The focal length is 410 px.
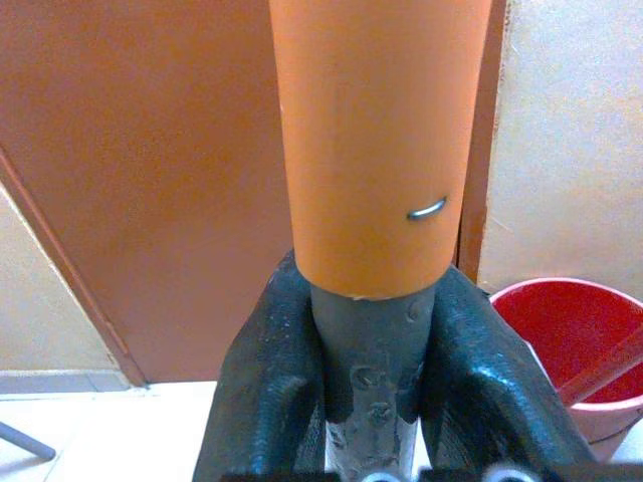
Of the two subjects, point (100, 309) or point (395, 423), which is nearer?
point (395, 423)

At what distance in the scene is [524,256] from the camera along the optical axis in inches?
28.88

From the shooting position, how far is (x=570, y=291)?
73.1cm

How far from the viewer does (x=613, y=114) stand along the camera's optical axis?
58.1 centimetres

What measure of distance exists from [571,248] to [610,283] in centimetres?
12.1

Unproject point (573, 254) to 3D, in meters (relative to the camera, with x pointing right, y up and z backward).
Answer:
(0.437, -0.023, -0.723)

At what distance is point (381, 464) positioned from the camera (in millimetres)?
80

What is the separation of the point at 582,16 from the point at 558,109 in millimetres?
119

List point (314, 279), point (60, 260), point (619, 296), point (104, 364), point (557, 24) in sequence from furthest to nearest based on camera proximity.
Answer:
point (104, 364) > point (60, 260) > point (619, 296) > point (557, 24) > point (314, 279)

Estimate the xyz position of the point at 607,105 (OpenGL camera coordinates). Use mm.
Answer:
(398, 193, -576)

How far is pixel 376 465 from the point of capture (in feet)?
0.26

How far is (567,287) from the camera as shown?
730 millimetres

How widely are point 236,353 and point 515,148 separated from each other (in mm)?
655

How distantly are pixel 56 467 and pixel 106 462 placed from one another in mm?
114

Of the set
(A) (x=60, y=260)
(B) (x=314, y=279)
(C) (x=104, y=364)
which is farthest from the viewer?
(C) (x=104, y=364)

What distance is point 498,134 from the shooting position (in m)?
0.61

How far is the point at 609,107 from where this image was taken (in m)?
0.58

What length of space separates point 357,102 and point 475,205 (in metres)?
0.68

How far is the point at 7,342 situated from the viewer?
96.6cm

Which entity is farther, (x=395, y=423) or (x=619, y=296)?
(x=619, y=296)

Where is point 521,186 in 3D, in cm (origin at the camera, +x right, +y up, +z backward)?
(31.4, 9.0, -65.7)

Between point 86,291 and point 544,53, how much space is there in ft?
3.08
